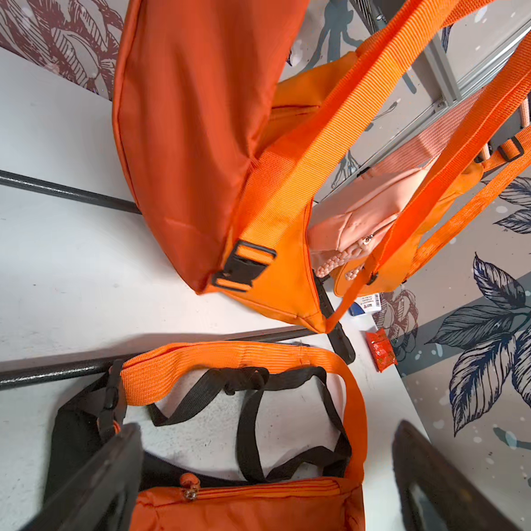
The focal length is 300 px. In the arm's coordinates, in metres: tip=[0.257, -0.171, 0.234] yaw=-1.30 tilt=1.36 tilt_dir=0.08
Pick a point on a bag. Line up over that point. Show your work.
Bag: pixel (188, 503)
Spot straight below the gripper: (48, 527)
Gap right in the picture ≈ 0.082 m
Gap up in the picture ≈ 0.018 m
Picture right, in the arm's axes = (cos(yaw), sin(yaw)) = (cos(-1.30), sin(-1.30)) = (0.267, -0.964)
Picture up, in the arm's axes = (-sin(yaw), cos(yaw)) = (0.964, 0.267)
Move = gap right · picture right + gap up · picture up = 0.082 · (0.267, -0.964) + 0.018 · (0.964, 0.267) = (0.039, -0.074) m
Target = tip + move = (0.257, -0.171) + (0.039, -0.074) = (0.296, -0.245) m
Length of the move = √(0.039² + (-0.074)²) = 0.084 m
Already lined up (within 0.02 m)? 0.084 ≥ 0.02, so no
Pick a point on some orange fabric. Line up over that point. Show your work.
Orange fabric: pixel (313, 507)
Spot straight below the gripper: (48, 527)
Gap right in the picture ≈ 0.238 m
Gap up in the picture ≈ 0.034 m
Picture right, in the arm's axes = (cos(yaw), sin(yaw)) = (cos(-1.30), sin(-1.30)) = (0.267, -0.964)
Picture up, in the arm's axes = (-sin(yaw), cos(yaw)) = (0.964, 0.267)
Move = gap right · picture right + gap up · picture up = 0.238 · (0.267, -0.964) + 0.034 · (0.964, 0.267) = (0.096, -0.220) m
Target = tip + move = (0.257, -0.171) + (0.096, -0.220) = (0.353, -0.391) m
Length of the move = √(0.096² + (-0.220)²) = 0.240 m
Already lined up (within 0.02 m)? 0.240 ≥ 0.02, so no
